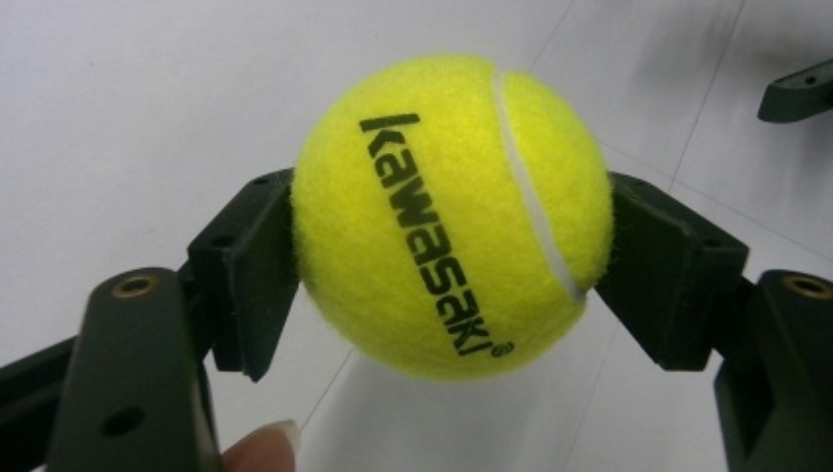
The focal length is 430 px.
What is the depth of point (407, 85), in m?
0.082
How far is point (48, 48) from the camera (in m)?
0.214
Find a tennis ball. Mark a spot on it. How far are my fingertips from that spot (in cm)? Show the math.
Where the fingertips would meet: at (435, 217), depth: about 10.8 cm
Tennis ball: at (452, 227), depth: about 7.7 cm
Ahead = object depth - fingertip depth = 7.7 - 10.8 = -3.1 cm
Right of the fingertips: about 0.2 cm
Down from the fingertips: about 0.3 cm
Straight-line distance = sqrt(ahead^2 + right^2 + down^2) = sqrt((-3.1)^2 + 0.2^2 + 0.3^2) = 3.1 cm
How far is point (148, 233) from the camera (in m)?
0.180
